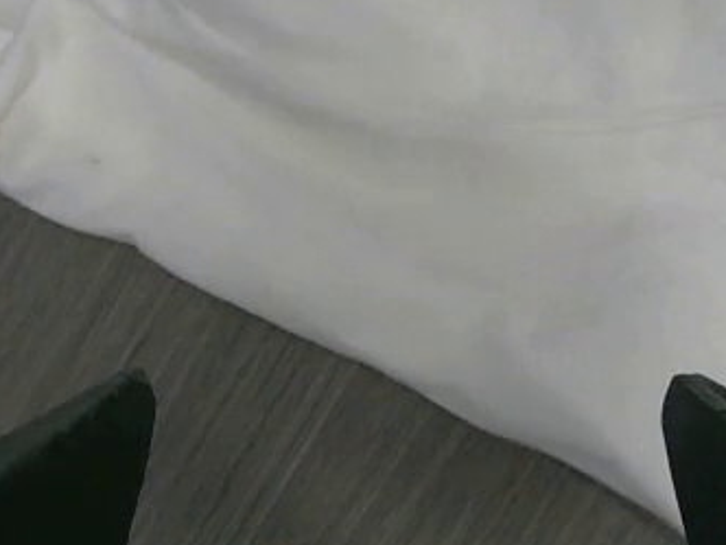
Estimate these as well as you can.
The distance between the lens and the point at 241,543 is 24.2 cm.
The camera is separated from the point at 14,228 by 26.8 cm.
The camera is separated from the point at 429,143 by 22.0 cm.
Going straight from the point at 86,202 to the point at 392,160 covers 8.9 cm.
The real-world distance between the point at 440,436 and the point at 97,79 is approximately 13.5 cm.
